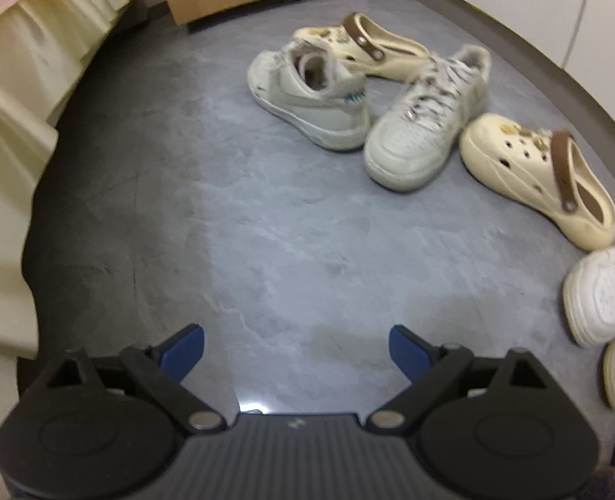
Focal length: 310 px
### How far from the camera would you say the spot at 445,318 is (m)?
The spot at 445,318 lies at roughly 0.288 metres from the camera.

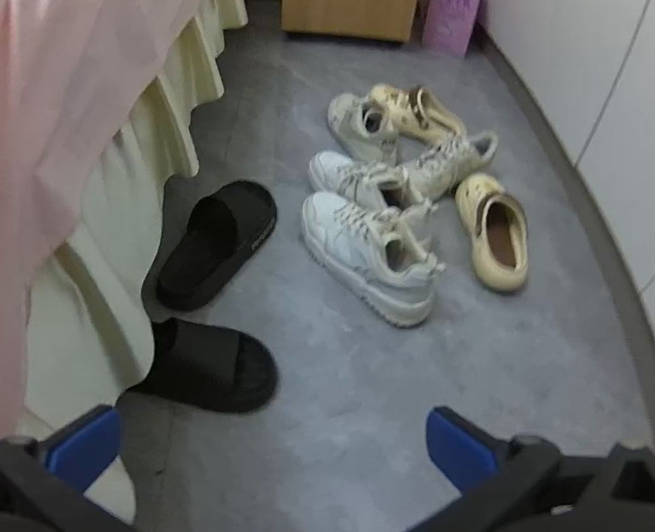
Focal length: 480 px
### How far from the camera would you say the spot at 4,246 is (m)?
The spot at 4,246 lies at roughly 0.249 metres from the camera.

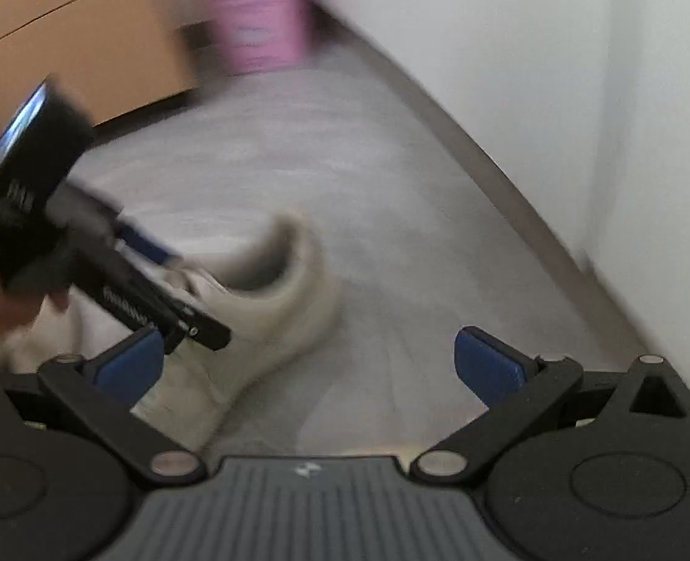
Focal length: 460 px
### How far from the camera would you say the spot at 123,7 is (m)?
The spot at 123,7 lies at roughly 0.546 metres from the camera.

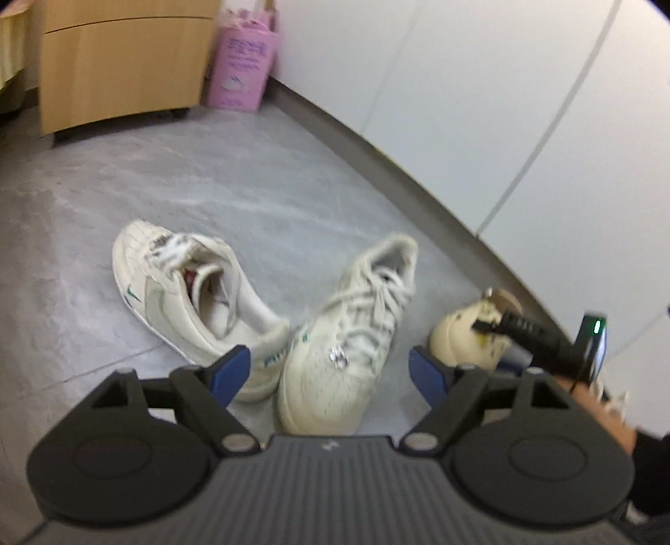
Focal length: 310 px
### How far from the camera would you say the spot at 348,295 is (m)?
The spot at 348,295 lies at roughly 0.330 metres from the camera.

